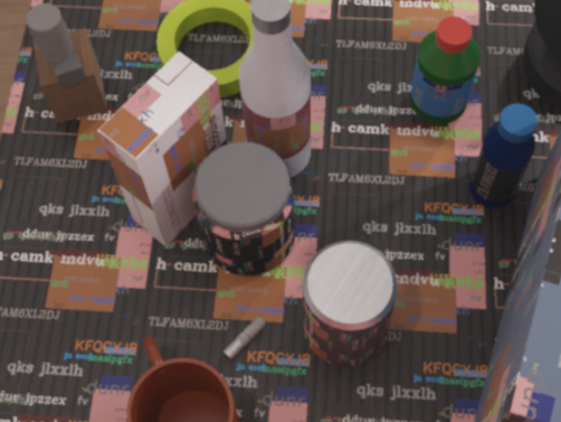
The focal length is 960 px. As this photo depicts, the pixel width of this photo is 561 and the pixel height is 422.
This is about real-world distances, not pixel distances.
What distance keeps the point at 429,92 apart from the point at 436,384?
265 mm

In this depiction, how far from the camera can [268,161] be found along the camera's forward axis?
2.604ft

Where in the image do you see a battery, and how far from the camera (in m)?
(244, 338), 0.834 m

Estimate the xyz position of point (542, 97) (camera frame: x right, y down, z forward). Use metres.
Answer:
(0.255, -0.110, 0.932)

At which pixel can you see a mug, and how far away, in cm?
[183,419], 81.2 cm

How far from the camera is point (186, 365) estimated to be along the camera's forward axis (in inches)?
29.54

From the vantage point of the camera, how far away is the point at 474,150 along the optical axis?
0.916m

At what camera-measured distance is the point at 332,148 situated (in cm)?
92.1

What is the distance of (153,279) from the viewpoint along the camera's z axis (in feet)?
2.854

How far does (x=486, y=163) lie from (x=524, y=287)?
0.140 m

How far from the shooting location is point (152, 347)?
0.759 m

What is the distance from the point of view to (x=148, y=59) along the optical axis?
0.970 m

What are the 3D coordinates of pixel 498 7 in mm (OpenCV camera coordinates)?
(226, -210, 985)

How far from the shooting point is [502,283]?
0.859m

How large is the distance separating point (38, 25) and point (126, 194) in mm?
165

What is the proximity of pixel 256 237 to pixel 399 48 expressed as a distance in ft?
0.966

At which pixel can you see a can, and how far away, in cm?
(348,302), 74.0 cm
